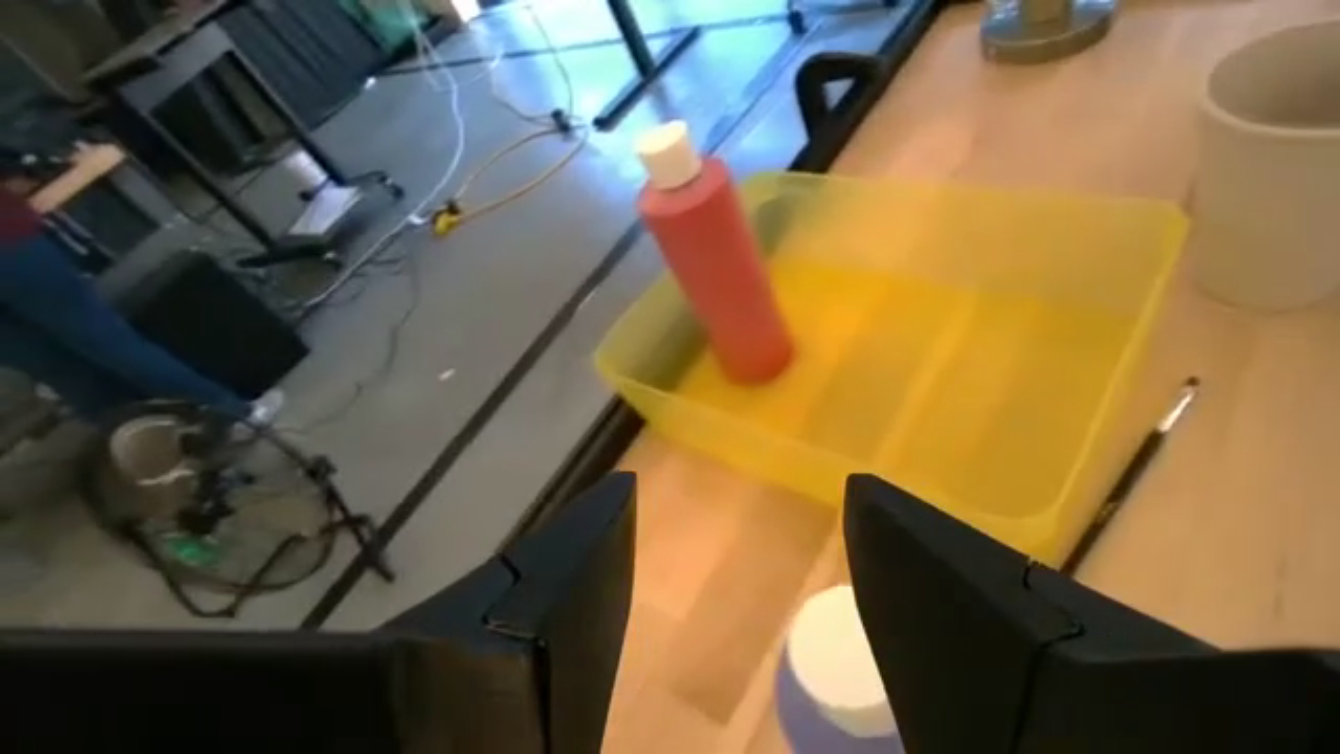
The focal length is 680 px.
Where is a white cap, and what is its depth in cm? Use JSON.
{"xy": [666, 153], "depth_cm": 32.4}
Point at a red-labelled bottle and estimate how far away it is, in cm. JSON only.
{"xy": [691, 208], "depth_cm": 33.4}
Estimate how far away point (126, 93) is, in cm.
237.7
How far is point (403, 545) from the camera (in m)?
1.68
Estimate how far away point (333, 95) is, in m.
4.44
